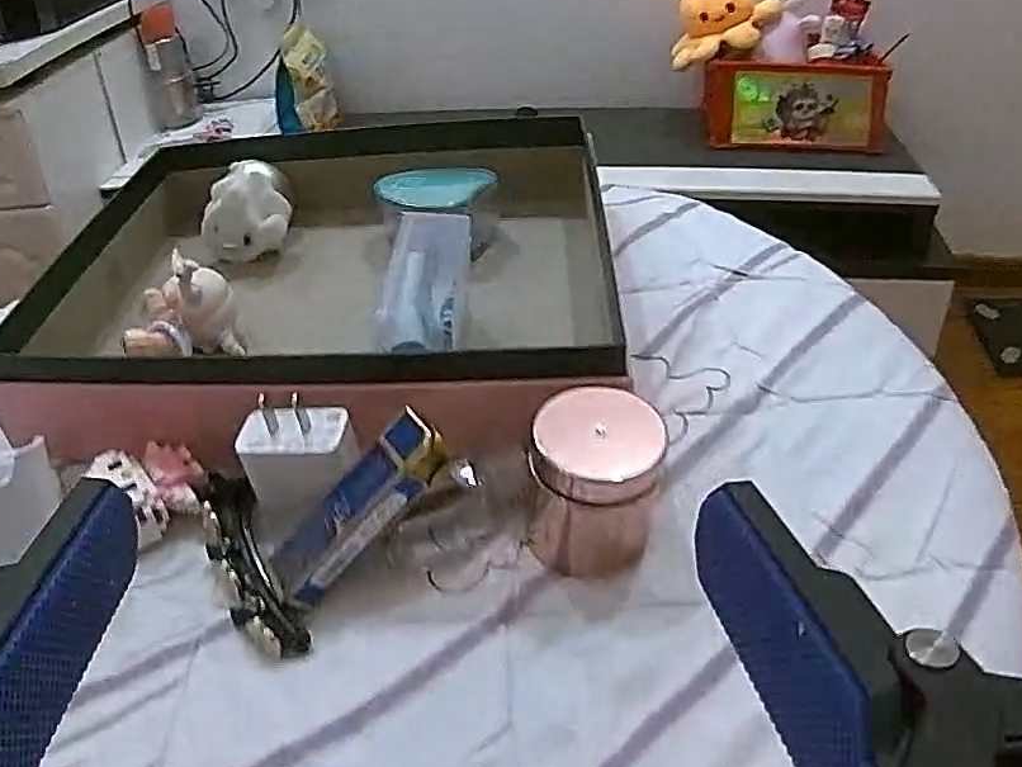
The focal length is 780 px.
estimated width of the rose-gold canister at x=599, y=440 (mm): 39
